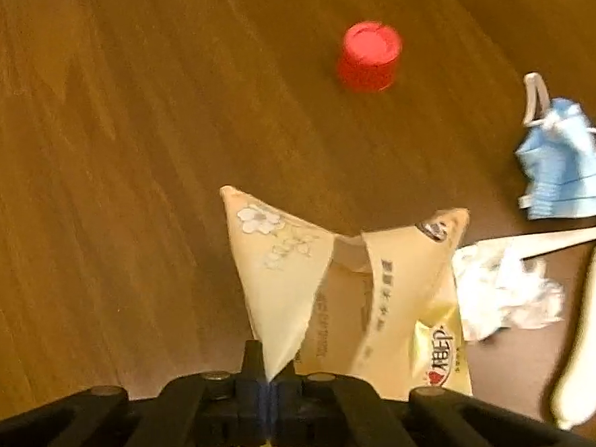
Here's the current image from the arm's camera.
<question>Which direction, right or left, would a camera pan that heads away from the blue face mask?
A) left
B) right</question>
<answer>A</answer>
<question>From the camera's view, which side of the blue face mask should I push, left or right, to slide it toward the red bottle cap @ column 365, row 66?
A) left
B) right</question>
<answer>B</answer>
